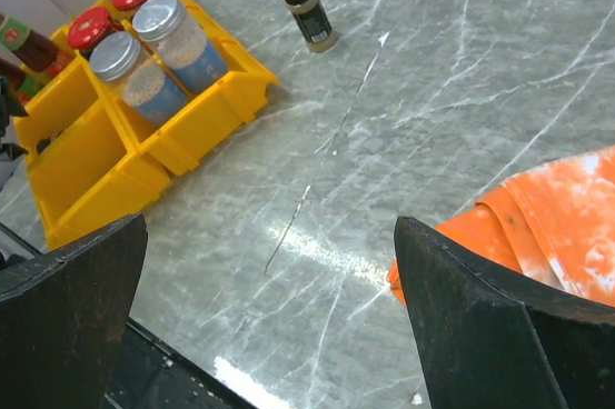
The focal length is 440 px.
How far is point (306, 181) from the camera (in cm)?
47.1
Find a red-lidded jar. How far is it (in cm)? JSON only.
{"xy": [95, 23], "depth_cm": 53.4}
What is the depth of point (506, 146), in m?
0.40
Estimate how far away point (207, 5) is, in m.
0.70
